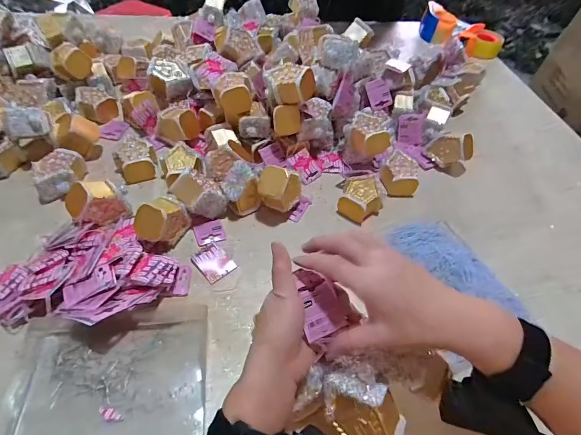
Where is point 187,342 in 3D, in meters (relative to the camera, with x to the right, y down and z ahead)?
(-0.134, 0.163, 0.448)

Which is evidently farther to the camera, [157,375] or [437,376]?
[157,375]

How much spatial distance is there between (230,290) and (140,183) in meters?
0.27

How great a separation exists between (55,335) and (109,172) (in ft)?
0.99

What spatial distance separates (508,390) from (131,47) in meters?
0.96

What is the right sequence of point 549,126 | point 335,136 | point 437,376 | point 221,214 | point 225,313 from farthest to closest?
1. point 549,126
2. point 335,136
3. point 221,214
4. point 225,313
5. point 437,376

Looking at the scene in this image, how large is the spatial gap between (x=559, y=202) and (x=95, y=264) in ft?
2.63

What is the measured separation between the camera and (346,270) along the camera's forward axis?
0.30 meters

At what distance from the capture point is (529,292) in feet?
1.89

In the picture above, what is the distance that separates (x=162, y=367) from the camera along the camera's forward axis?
16.73 inches

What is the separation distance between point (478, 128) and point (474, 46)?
437 mm

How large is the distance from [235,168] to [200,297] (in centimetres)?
20.3

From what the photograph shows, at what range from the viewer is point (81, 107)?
685mm

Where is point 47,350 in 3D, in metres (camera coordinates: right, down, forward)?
(-0.300, 0.164, 0.424)

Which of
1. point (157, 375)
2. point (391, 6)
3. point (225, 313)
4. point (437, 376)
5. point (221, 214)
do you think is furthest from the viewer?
point (391, 6)

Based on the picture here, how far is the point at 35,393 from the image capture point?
1.283ft

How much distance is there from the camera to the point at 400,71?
69.8cm

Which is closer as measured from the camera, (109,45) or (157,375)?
(157,375)

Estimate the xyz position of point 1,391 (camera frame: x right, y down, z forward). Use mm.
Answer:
(-330, 199, 393)

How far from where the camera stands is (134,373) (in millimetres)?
417

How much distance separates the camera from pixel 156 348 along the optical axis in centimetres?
44.0

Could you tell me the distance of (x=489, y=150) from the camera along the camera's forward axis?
726 mm

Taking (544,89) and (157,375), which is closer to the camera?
(157,375)
